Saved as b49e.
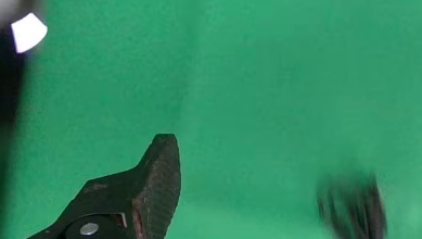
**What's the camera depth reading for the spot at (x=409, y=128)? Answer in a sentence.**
It's 295 millimeters away.

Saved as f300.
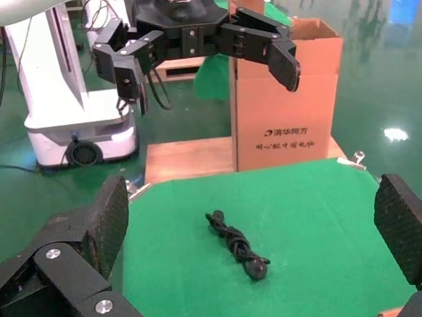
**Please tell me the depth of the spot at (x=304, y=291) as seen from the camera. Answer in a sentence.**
It's roughly 677 millimeters from the lens.

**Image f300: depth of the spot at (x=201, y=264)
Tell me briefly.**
Around 750 millimeters.

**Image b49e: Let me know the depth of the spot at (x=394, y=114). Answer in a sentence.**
It's about 294 millimeters away.

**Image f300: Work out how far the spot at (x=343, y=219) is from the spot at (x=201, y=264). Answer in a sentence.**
I get 320 millimeters.

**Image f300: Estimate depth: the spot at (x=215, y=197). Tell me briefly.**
Maybe 923 millimeters.

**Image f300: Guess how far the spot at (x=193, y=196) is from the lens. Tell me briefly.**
933 millimeters.

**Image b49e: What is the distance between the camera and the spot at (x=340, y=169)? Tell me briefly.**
Close to 297 millimeters.

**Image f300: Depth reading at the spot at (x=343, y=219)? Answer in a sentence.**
The depth is 823 millimeters.

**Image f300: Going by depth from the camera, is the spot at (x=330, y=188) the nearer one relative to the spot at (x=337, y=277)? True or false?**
false

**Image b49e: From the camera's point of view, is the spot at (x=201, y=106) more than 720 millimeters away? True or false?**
false

